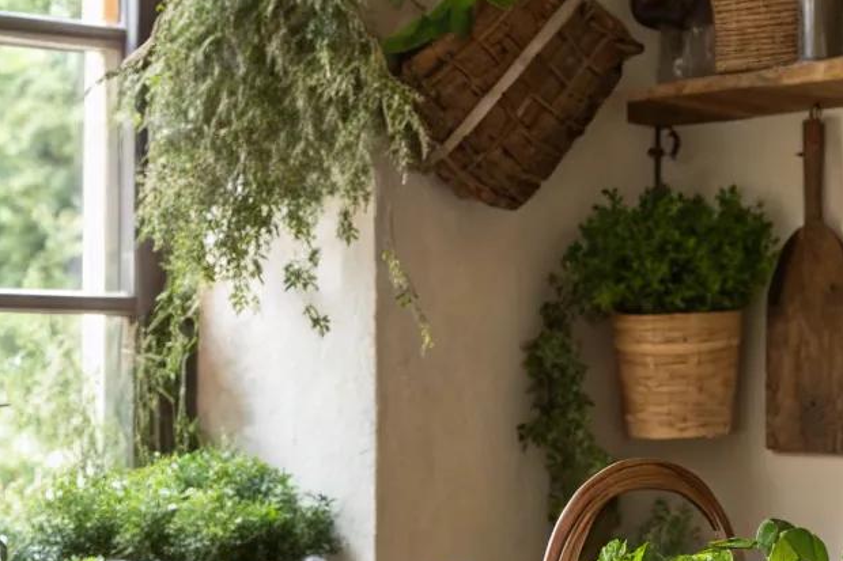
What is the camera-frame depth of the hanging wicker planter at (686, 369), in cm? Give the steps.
Edges: (612, 343), (742, 343)
Physical span across the view ≈ 19.8 cm
Span in the image = 742 − 612 = 130 px
Focal length ≈ 1970 px
Distance from the camera = focal length × physical span ÷ span in the image = 1970 × 19.8 ÷ 130 = 300.0 cm
